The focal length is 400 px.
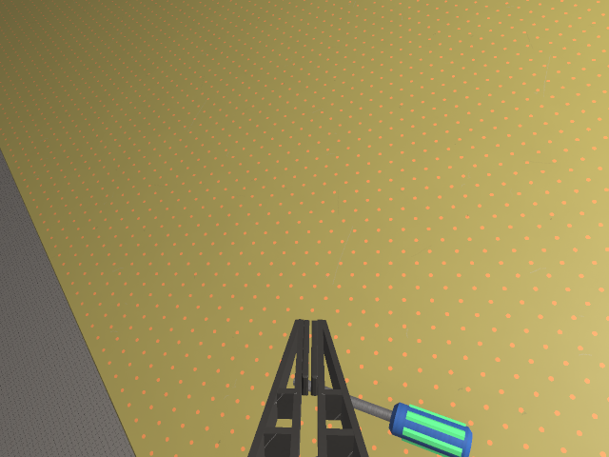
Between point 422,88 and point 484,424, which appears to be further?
point 422,88

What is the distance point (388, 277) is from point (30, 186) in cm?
48.2

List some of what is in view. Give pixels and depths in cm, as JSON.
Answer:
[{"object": "screwdriver", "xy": [421, 427], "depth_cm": 27.2}]

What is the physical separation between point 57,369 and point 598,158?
169.2 centimetres

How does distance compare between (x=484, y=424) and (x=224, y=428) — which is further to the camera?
(x=224, y=428)

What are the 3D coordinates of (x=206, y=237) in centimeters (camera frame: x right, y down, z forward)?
(-10.2, 0.9, 42.1)

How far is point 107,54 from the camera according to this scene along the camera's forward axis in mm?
645

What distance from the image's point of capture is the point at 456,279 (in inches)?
13.28

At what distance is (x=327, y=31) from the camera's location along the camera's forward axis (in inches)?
21.14

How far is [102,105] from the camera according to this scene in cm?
58.1

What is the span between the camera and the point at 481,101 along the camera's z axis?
1.377 ft

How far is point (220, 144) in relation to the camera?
0.48 metres

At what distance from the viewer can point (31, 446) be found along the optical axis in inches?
52.72

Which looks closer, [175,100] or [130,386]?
[130,386]

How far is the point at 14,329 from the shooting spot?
1589 millimetres

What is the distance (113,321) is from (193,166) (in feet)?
0.63

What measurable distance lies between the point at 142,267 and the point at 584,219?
41.7 centimetres

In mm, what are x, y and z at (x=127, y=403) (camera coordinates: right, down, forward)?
(-156, 154, 355)
